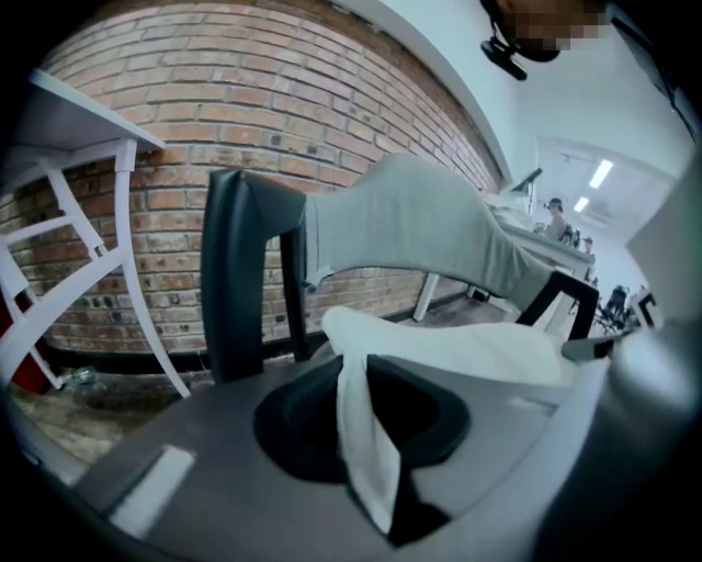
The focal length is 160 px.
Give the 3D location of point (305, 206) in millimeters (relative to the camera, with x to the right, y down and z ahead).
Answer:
(-48, -71, 156)

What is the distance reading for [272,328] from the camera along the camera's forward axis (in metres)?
0.59

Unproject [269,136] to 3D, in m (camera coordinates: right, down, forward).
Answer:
(-0.226, -0.380, 0.338)

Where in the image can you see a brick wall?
(165, 132)

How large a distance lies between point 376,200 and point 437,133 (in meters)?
0.77

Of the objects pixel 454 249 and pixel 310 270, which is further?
pixel 454 249

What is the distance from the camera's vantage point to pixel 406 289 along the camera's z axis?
980 millimetres

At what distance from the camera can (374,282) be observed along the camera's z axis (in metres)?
0.80

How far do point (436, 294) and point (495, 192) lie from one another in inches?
51.95

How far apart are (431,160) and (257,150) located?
0.77 metres

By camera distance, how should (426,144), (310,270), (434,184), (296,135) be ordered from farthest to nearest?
(426,144) → (296,135) → (434,184) → (310,270)

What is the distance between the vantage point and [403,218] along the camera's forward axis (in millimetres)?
329

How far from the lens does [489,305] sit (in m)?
1.65

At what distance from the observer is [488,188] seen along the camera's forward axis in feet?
3.84

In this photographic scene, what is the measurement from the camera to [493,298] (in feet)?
5.50

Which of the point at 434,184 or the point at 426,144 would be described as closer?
the point at 434,184

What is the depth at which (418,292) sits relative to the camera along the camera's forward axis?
1084 mm

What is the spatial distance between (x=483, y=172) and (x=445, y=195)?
1283 millimetres
